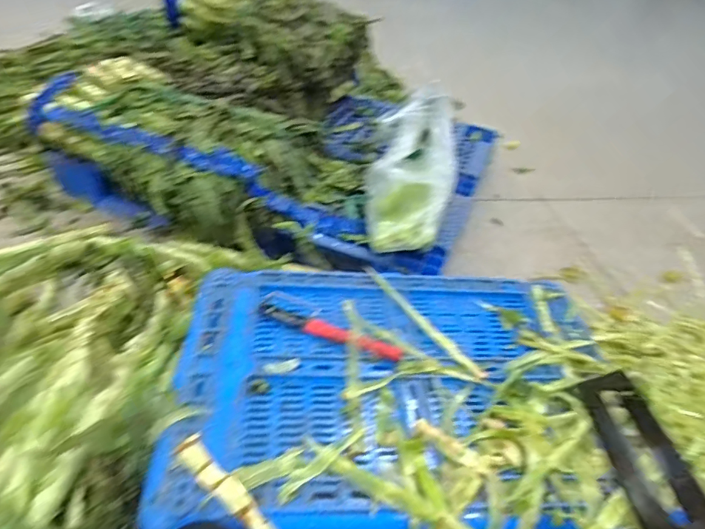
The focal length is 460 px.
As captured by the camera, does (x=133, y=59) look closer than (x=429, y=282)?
No

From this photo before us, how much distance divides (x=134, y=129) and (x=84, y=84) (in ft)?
0.797

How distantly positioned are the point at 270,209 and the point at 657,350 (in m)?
1.011

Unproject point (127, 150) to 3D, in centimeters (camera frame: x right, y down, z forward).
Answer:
(-58.6, -29.6, 120.7)

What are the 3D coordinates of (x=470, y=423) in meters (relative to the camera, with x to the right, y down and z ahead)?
(0.146, 0.197, 0.574)

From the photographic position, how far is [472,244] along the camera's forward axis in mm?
1596

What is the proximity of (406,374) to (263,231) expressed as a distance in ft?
2.271

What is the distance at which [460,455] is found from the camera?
0.521m

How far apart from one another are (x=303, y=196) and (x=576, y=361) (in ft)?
2.770

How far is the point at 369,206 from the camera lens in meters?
1.217

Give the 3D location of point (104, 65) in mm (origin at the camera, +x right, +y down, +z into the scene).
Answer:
(-760, -609, 1421)

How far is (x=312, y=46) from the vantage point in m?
1.539

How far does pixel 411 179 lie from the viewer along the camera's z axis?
3.653 feet

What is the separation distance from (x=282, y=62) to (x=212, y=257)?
0.799 metres

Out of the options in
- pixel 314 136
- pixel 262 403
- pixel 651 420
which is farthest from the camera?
pixel 314 136

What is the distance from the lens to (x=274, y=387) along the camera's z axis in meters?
0.577

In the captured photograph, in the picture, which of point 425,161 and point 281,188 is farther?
point 281,188

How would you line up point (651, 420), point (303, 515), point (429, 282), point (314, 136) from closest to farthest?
1. point (651, 420)
2. point (303, 515)
3. point (429, 282)
4. point (314, 136)

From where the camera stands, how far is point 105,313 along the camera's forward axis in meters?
0.789

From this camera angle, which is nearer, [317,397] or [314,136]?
[317,397]

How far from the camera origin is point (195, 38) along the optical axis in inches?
66.86

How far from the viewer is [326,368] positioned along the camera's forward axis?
0.604 metres

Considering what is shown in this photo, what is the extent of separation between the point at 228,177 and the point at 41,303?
1.671ft
